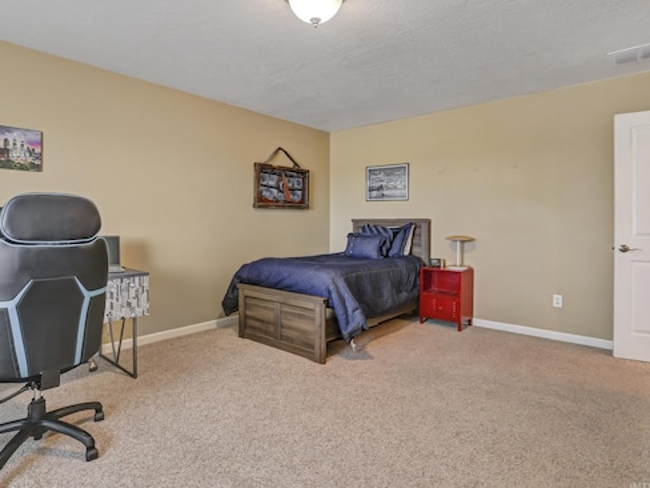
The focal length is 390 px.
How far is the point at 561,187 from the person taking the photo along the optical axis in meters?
3.91

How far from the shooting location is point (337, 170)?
558 cm

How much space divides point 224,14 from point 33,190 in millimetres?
1927

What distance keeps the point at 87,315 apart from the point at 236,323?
2.61 metres

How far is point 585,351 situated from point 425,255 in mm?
1772

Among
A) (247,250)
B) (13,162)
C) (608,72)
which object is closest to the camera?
(13,162)

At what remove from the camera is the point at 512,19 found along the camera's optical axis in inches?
100

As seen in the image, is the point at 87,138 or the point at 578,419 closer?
the point at 578,419

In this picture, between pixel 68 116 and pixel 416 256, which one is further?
pixel 416 256

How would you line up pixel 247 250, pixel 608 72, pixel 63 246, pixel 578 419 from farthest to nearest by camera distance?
1. pixel 247 250
2. pixel 608 72
3. pixel 578 419
4. pixel 63 246

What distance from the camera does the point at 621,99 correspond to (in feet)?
11.8

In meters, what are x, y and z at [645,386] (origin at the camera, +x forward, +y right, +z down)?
(2.81, 2.18, 0.97)

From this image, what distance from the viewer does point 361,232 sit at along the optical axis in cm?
511

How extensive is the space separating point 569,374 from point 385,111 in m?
3.17

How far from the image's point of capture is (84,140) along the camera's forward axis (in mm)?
3093

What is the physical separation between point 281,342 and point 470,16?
278cm

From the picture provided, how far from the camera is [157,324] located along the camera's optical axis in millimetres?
3612

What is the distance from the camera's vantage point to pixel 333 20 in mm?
2542

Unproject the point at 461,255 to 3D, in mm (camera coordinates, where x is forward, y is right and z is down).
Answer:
(4512, 1528, 129)

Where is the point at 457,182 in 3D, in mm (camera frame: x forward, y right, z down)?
(4541, 1492, -703)

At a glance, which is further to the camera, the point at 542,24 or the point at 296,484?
the point at 542,24

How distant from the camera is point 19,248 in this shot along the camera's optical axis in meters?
1.54

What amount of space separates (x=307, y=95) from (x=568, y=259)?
3.01 meters
